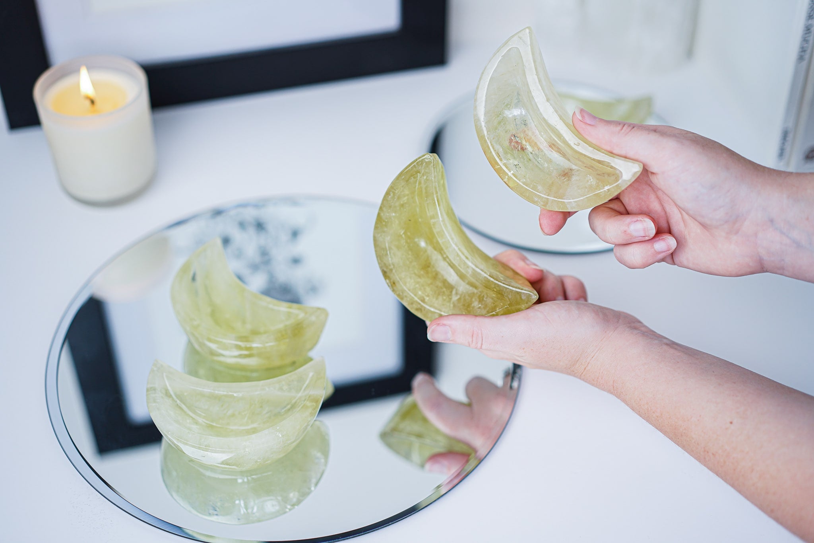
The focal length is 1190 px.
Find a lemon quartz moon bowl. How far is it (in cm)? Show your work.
Pixel: (539, 135)
Edges: (487, 63), (592, 207)
Apparent size = √((592 - 487)² + (207 - 63)²) = 178 px
True size ≈ 10.1 cm
Distance = focal length · true size / apparent size = 1190 · 10.1 / 178 = 67.5 cm
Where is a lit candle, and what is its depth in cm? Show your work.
Pixel: (97, 127)
Edges: (80, 59), (117, 200)
Apparent size = √((117 - 80)² + (200 - 59)²) = 146 px
True size ≈ 10.0 cm
Distance = focal length · true size / apparent size = 1190 · 10.0 / 146 = 81.5 cm
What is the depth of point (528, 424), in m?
0.73
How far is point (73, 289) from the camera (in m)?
0.79
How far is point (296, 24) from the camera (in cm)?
89.1
